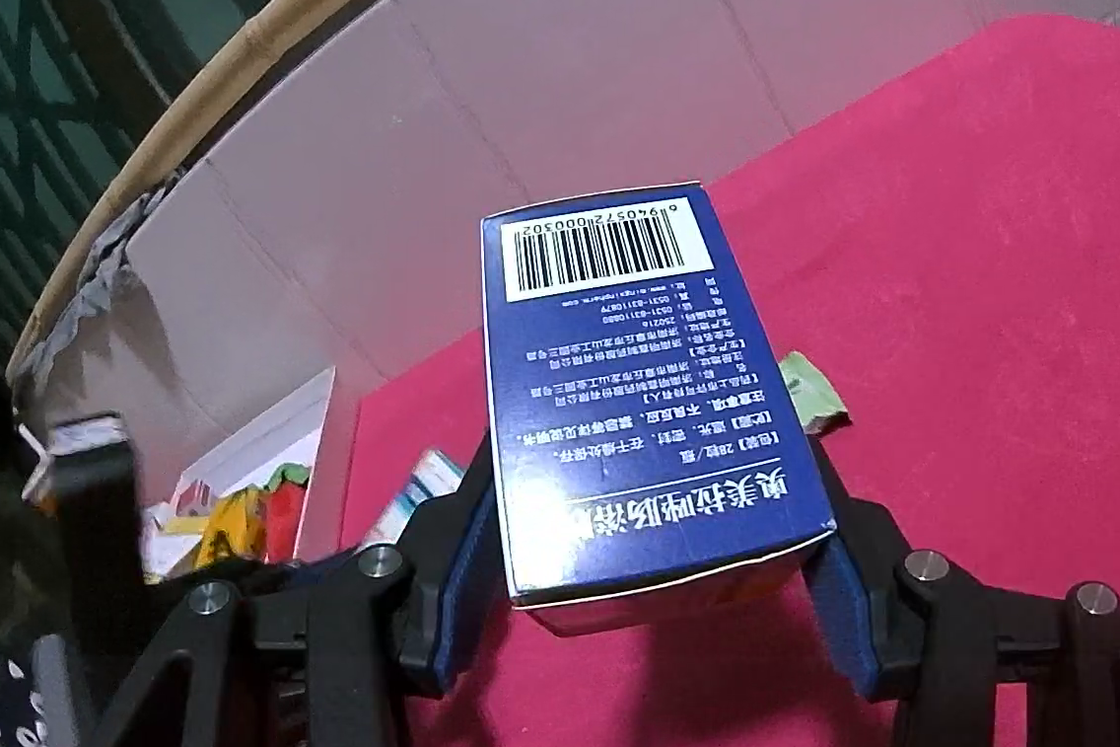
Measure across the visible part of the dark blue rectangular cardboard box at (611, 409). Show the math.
Real size ≈ 4.7 cm
Edges: (492, 430), (782, 380)
Size in pixels = sqrt((782 - 492)^2 + (430 - 380)^2) = 294 px
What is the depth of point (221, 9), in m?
0.50
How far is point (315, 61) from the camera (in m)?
0.36
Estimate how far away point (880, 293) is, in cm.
27.6
